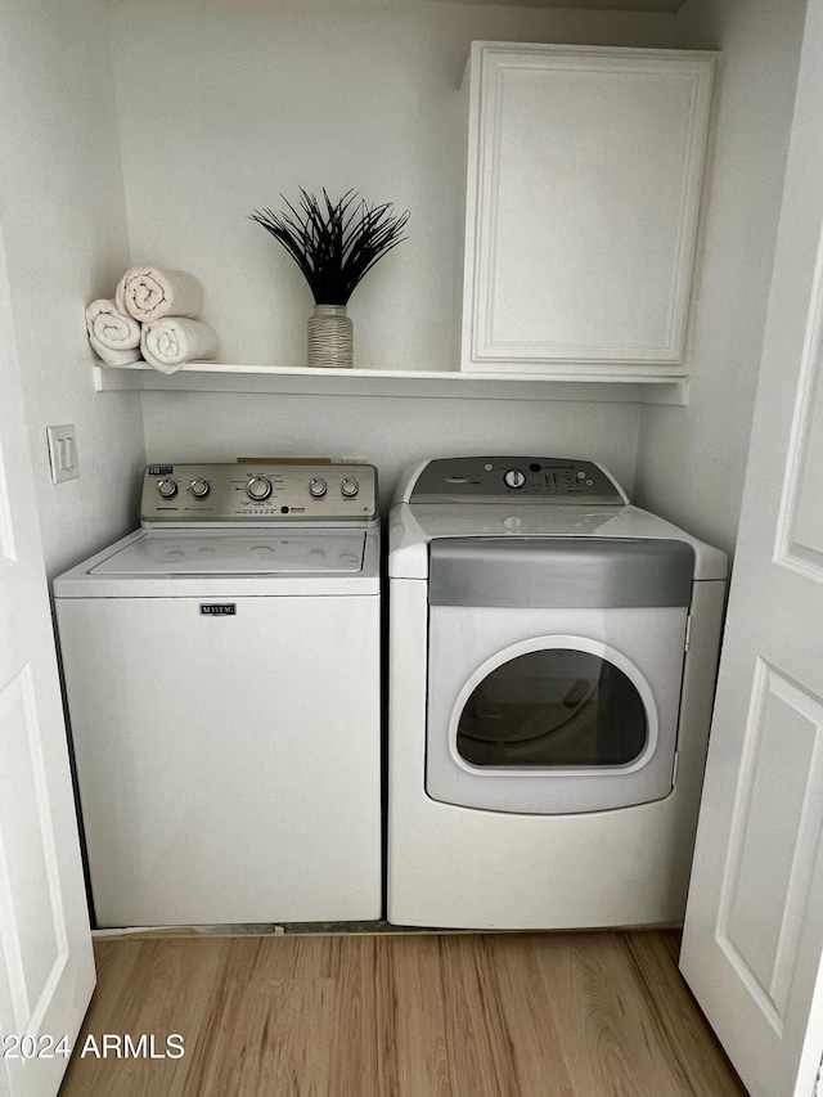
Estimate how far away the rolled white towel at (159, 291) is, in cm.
163.5
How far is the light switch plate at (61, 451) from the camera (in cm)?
152.8
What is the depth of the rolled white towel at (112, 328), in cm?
164.1
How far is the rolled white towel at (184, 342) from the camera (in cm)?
163.9
